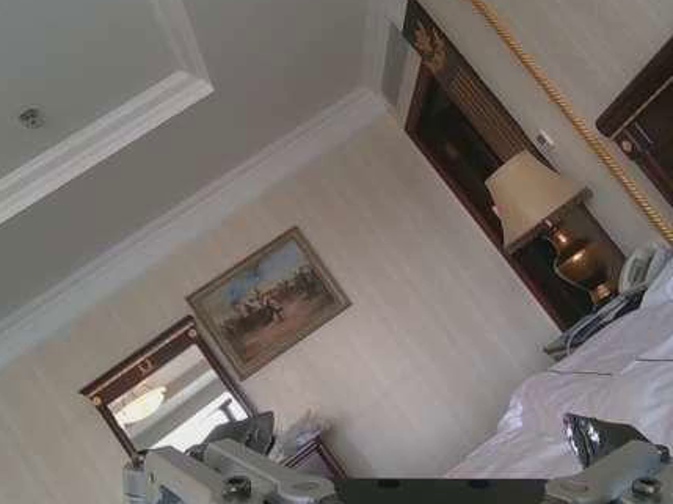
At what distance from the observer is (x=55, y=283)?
3.79m

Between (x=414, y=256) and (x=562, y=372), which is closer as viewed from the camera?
(x=562, y=372)

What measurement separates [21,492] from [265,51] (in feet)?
9.20

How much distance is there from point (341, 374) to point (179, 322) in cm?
102.0

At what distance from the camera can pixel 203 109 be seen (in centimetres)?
320.1

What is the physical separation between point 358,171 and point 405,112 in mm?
485

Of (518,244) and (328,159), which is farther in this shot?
(328,159)

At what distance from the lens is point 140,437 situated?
3599 mm

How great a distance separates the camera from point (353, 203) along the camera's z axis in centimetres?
400.8

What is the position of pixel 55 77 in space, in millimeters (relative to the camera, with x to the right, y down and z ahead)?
(-1108, -690, 2571)

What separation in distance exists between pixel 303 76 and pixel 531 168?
1.57m

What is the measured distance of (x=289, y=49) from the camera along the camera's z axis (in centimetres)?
322.7

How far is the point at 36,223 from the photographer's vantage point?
3.12m

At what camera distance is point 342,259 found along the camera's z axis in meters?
3.92

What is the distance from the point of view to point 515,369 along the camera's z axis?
3.73m

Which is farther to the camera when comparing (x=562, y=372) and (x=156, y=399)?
(x=156, y=399)

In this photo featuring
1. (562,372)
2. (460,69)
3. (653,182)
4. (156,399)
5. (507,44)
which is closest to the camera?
(562,372)

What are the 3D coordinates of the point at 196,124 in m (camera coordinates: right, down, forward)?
(-0.710, -0.652, 3.273)

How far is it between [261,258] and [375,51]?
1434 mm

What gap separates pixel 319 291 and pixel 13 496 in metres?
2.10

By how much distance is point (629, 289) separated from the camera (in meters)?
2.19

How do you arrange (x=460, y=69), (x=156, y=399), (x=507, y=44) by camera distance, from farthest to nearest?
(x=156, y=399), (x=460, y=69), (x=507, y=44)

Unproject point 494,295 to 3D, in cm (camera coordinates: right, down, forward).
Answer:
(101.5, 28.1, 385.2)
